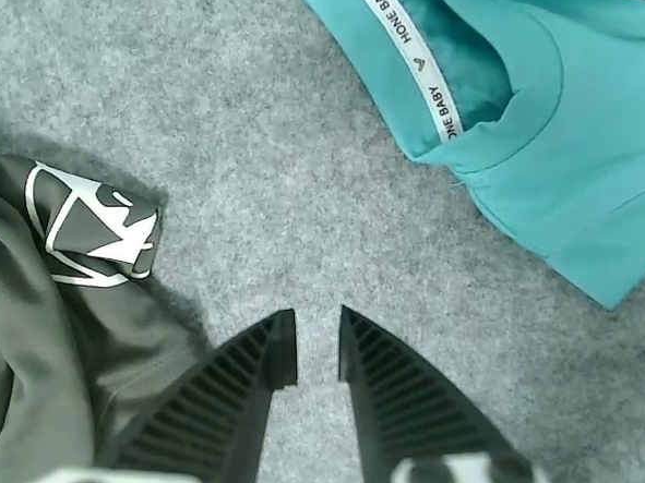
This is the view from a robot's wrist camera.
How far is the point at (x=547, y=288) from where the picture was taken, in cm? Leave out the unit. 22.2
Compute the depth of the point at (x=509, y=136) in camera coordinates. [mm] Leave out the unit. 191
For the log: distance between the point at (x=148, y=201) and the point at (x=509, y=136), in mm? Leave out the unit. 152
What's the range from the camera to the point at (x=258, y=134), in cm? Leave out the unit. 21.3
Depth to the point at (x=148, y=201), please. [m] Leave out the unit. 0.215
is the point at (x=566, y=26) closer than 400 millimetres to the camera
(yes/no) Yes
